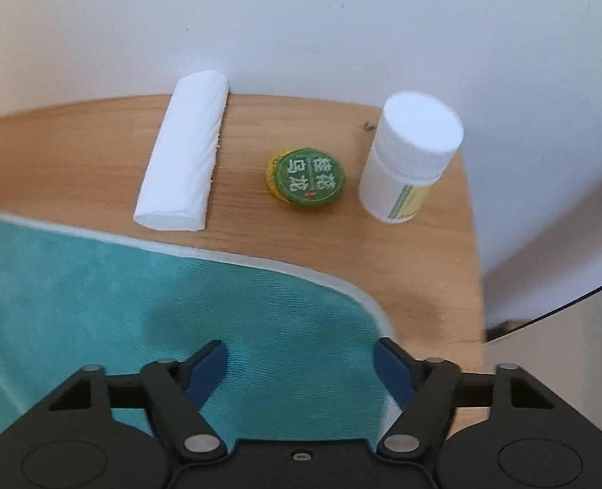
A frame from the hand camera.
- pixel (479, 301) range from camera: 16.7 centimeters
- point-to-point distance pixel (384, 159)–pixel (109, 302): 15.0 centimeters
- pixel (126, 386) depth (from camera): 7.2 centimeters
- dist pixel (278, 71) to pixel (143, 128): 9.9 centimeters
